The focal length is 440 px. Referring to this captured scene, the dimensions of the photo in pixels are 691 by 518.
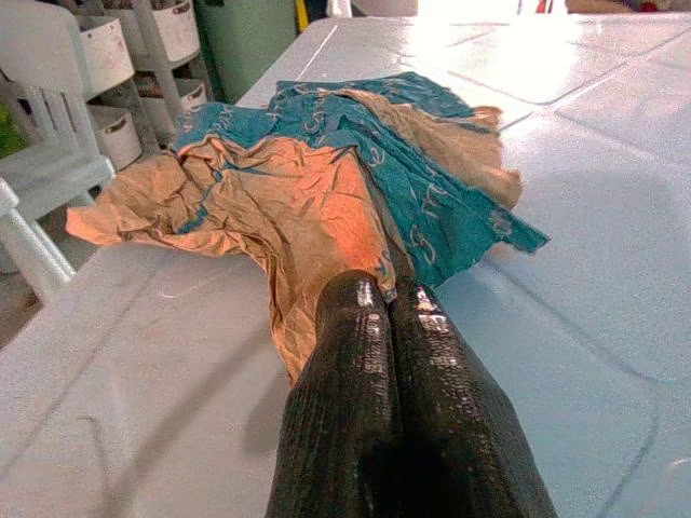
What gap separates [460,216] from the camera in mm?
127

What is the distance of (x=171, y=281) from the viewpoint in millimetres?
147

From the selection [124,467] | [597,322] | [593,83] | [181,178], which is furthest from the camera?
[593,83]

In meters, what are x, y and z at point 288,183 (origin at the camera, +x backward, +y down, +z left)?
(-0.138, -0.023, 0.018)

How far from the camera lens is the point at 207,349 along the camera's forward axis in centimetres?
12.2

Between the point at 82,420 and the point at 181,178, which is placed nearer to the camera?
the point at 82,420

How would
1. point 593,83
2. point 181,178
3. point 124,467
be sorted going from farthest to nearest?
point 593,83, point 181,178, point 124,467

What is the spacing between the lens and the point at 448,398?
0.06 meters

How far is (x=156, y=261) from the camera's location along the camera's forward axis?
6.04 inches

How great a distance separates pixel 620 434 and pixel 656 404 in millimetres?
13

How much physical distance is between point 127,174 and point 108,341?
0.203 feet

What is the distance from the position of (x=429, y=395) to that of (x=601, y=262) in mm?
107

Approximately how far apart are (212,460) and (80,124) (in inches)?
43.14

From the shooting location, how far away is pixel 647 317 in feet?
0.40

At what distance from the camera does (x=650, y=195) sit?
17.1 centimetres

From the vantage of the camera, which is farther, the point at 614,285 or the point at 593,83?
the point at 593,83

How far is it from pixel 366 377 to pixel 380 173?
81 millimetres

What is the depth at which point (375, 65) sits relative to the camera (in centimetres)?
33.2

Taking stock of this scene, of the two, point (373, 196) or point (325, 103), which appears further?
point (325, 103)

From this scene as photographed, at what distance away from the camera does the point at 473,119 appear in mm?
189

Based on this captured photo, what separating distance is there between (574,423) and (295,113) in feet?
0.44

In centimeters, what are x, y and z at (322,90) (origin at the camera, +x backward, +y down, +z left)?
(-19.2, -7.4, 1.1)

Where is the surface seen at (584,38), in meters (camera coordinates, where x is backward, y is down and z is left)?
(-0.343, -0.174, -0.187)
